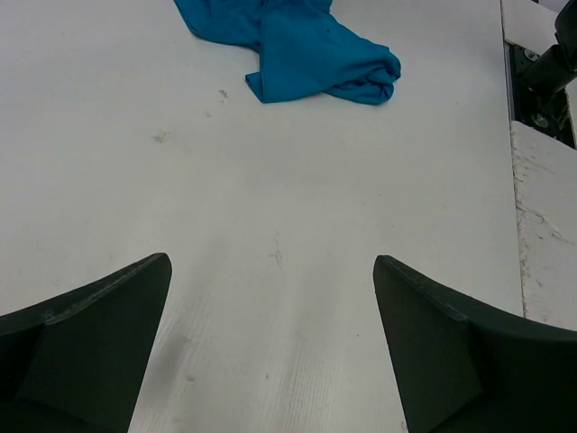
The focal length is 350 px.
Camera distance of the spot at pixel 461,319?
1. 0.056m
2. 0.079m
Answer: 2
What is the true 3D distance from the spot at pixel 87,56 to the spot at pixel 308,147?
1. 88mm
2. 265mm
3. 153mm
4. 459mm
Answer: 2
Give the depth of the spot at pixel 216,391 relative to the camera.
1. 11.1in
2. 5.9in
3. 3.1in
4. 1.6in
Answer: 1
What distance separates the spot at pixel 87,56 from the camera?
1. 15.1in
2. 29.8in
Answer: 1
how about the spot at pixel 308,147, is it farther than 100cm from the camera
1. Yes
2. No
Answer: 2
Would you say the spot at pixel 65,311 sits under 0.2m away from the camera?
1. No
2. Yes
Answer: 2
